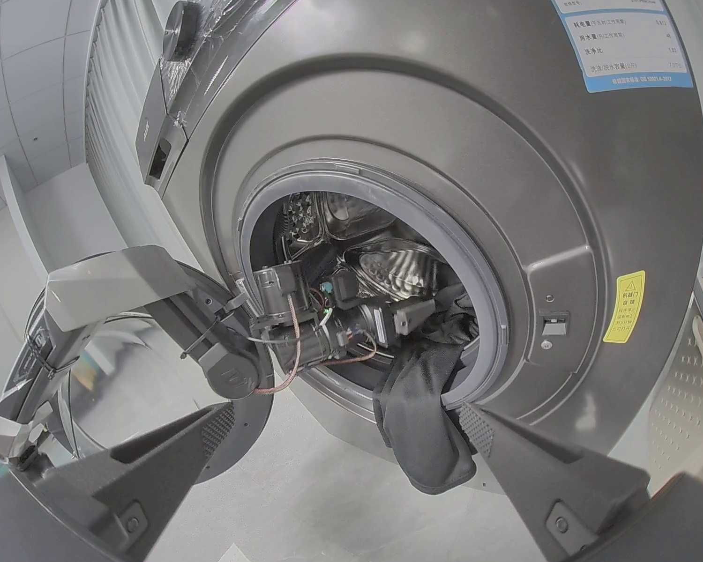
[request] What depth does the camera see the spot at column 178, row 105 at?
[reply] It's about 18.0 centimeters away.
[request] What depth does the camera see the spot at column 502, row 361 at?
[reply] It's about 17.5 centimeters away.
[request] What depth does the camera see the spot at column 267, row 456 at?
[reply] It's about 62.3 centimeters away.
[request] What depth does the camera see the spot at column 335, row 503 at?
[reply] It's about 44.6 centimeters away.
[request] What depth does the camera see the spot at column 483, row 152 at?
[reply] It's about 11.1 centimeters away.
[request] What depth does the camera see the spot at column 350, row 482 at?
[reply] It's about 48.5 centimeters away.
